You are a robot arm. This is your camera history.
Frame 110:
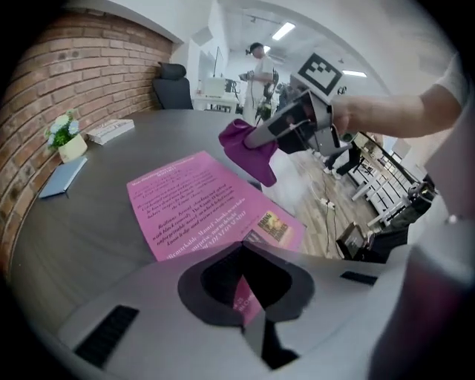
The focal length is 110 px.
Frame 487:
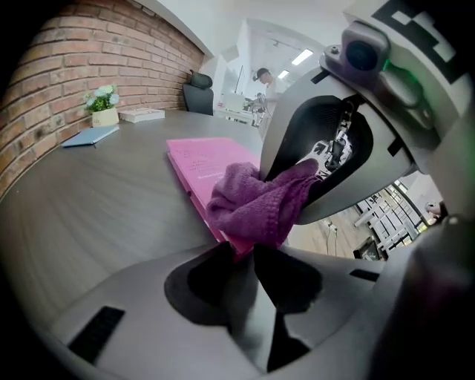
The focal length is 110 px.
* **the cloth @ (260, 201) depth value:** 8 cm
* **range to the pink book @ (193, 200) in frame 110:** 15 cm
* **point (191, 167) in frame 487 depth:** 15 cm
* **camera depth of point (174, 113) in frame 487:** 61 cm
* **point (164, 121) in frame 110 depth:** 43 cm
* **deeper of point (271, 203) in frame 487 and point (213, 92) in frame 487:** Point (213, 92) in frame 487
